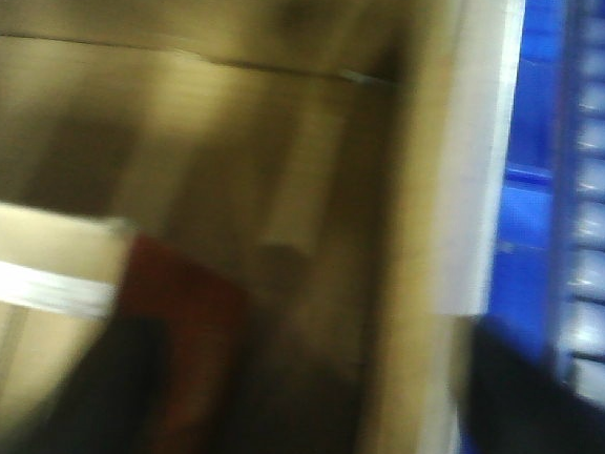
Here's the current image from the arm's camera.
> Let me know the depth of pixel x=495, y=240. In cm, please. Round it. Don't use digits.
Forty-six centimetres.
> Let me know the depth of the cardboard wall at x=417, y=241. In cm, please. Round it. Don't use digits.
Thirteen centimetres.
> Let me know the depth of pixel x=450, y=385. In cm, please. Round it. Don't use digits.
Ten centimetres.
